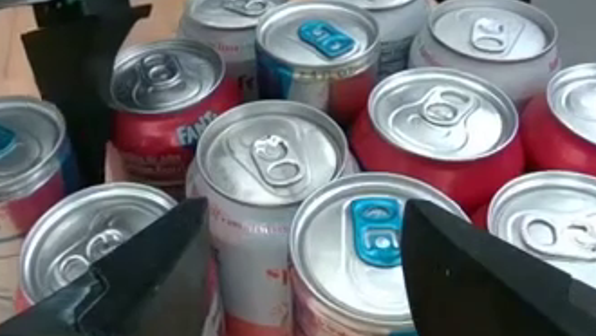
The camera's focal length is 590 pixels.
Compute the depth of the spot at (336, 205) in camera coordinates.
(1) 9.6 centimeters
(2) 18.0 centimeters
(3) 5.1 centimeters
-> 2
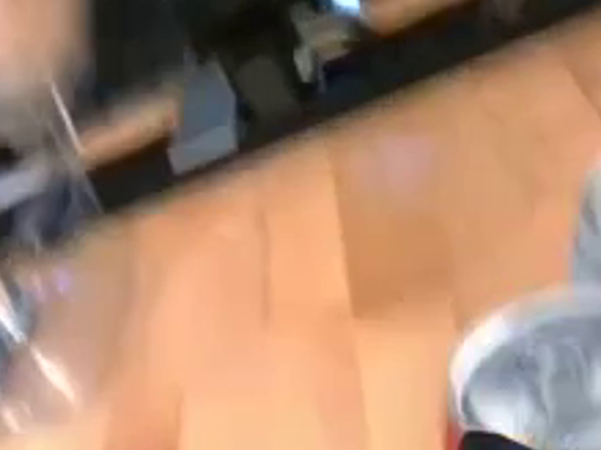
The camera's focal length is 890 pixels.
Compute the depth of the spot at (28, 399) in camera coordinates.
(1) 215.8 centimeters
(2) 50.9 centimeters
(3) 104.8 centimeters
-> 2
